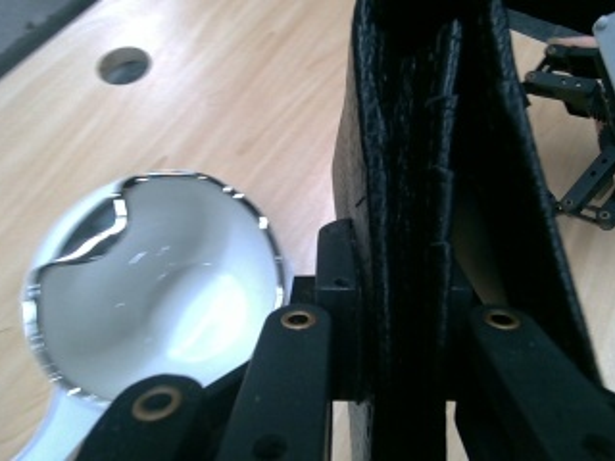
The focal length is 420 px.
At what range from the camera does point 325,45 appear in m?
0.417

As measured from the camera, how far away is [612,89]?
9.33 inches

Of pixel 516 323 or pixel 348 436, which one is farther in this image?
pixel 348 436

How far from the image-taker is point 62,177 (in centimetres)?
35.8

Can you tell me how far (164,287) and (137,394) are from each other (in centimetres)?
24.7

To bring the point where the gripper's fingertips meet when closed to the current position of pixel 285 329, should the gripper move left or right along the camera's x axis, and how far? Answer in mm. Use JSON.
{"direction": "left", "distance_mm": 20}

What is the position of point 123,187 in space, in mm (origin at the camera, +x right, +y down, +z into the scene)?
(-95, -22, 221)

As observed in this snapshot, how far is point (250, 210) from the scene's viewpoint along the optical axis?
0.241 metres

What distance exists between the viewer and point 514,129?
7.5 cm

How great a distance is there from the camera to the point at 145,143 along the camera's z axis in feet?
1.218

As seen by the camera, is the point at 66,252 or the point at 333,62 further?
the point at 333,62

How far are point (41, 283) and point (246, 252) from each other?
117mm

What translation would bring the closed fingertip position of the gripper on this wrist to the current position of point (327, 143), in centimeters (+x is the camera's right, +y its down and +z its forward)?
(0.2, -8.5, 25.5)

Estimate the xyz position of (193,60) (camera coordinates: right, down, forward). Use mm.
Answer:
(-110, -165, 411)

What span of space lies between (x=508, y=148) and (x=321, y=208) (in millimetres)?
264

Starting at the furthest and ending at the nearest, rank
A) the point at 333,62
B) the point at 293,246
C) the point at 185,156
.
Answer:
the point at 333,62 > the point at 185,156 > the point at 293,246

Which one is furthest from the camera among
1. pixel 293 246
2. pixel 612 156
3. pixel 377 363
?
pixel 293 246

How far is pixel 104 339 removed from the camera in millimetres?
247

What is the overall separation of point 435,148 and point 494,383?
0.124ft

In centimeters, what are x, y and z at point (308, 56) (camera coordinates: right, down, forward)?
(0.1, -17.1, 41.0)

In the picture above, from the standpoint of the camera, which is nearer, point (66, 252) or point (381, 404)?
point (381, 404)

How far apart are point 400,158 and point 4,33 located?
5.221 ft

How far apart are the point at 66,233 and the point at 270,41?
0.973 ft

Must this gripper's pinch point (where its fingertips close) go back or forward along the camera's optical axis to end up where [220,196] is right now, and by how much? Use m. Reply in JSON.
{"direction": "forward", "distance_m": 0.141}

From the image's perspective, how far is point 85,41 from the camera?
42.4 cm

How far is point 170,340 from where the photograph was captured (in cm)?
28.7

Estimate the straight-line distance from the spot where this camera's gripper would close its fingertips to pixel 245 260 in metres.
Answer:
0.187
